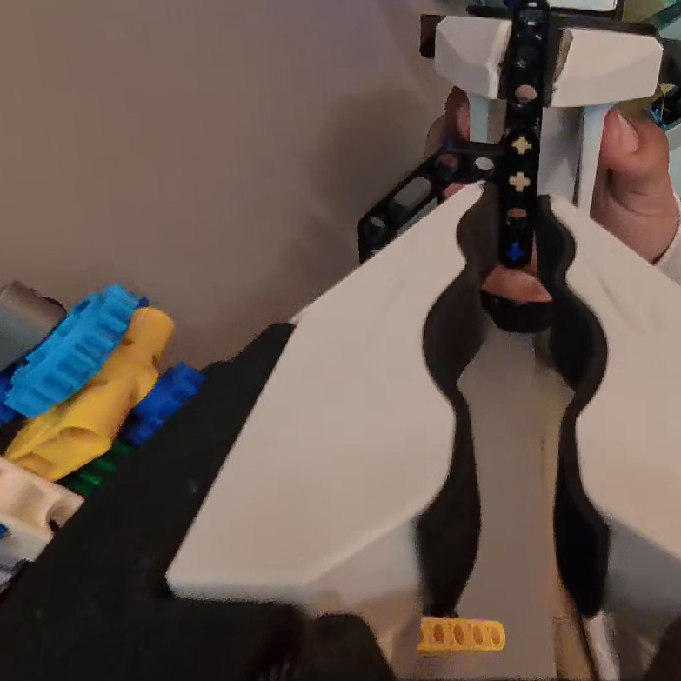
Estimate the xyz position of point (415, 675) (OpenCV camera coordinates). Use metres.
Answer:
(0.025, 0.094, 0.213)

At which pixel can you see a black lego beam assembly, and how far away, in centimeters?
(524,149), 13.5 centimeters

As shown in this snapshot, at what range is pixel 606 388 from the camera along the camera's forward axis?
8.1 centimetres

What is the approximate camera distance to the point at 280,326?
10.1cm

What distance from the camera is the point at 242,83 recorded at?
0.902 ft

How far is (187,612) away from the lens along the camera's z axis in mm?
71

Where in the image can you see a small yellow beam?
[460,635]

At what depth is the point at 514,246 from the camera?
0.14 metres

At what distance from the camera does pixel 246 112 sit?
0.888 ft

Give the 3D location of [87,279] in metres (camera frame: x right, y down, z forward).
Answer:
(-0.058, -0.017, 0.195)

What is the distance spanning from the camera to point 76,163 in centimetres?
20.7

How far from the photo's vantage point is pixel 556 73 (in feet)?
0.45
